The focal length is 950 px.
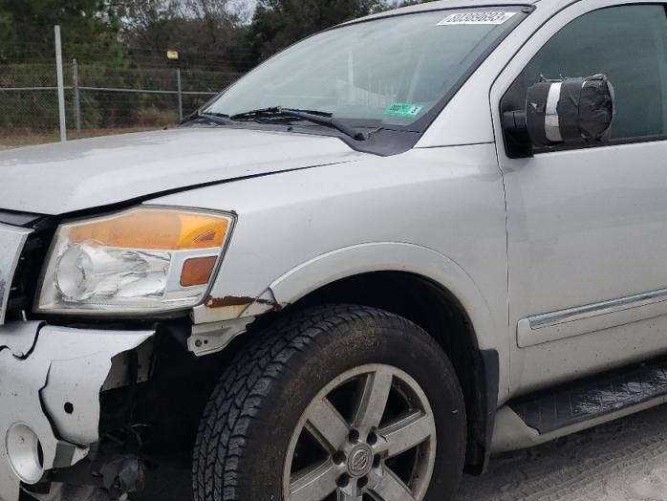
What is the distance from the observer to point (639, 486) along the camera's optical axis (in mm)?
3582

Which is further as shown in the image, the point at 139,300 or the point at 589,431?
the point at 589,431

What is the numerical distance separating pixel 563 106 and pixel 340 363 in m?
1.03

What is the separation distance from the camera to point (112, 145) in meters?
3.22

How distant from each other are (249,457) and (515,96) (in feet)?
4.90

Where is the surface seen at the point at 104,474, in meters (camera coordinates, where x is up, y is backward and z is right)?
(-0.57, -2.47, -0.58)

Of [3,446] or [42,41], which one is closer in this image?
[3,446]

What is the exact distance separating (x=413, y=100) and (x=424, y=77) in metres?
0.14

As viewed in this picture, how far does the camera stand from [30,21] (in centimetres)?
3010

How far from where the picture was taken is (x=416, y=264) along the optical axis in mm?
2818

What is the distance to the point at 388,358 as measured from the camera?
2.74 metres

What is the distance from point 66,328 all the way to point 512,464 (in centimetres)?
208

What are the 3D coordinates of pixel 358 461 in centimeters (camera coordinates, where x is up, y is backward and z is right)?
(-60, -273, 7)

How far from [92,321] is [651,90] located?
2.29 metres

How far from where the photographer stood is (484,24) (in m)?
3.41

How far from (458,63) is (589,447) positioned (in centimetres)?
178

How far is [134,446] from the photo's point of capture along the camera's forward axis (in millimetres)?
2606

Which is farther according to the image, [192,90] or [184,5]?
[184,5]

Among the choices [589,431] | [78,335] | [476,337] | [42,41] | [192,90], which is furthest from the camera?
[42,41]

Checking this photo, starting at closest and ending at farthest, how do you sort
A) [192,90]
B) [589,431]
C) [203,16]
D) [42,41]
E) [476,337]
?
[476,337] → [589,431] → [192,90] → [42,41] → [203,16]

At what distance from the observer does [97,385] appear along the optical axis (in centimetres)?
237

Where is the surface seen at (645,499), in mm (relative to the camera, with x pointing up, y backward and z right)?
(-923, -3468, 1156)

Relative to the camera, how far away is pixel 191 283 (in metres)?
2.46
